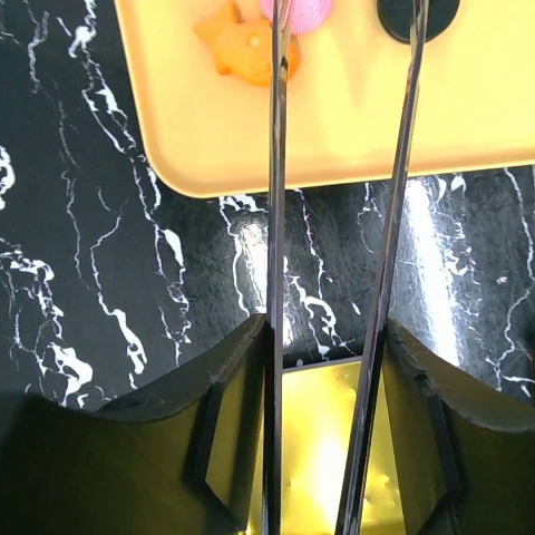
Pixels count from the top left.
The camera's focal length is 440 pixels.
From the viewpoint of someone looking back toward the camera, is the orange tray located at (x=490, y=69) on their right or left?
left
Where would you grab the orange tray located at (x=490, y=69), its left or right side, to pull it in toward the middle of the image?
left
